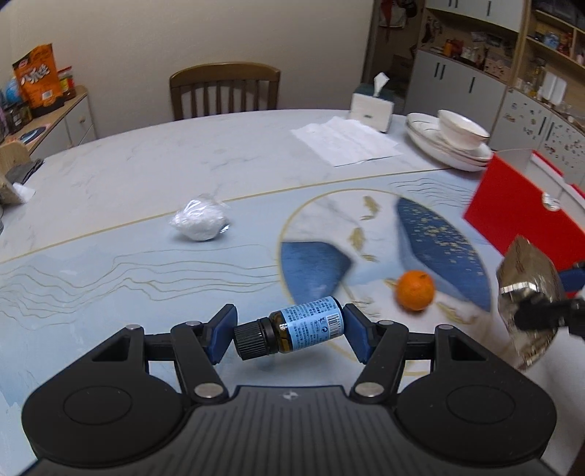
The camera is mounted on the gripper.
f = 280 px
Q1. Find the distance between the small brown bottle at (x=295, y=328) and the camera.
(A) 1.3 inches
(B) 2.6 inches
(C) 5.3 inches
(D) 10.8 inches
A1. C

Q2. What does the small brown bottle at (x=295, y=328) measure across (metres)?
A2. 0.023 metres

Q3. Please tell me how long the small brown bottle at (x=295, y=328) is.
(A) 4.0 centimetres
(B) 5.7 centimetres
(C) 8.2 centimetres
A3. B

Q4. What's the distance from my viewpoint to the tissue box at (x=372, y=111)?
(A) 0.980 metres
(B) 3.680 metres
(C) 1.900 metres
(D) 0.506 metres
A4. D

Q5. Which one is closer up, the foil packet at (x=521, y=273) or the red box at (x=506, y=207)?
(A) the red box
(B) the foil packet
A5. B

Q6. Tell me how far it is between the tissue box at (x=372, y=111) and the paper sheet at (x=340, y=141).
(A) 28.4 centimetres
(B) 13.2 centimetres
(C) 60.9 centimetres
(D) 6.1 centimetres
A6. B

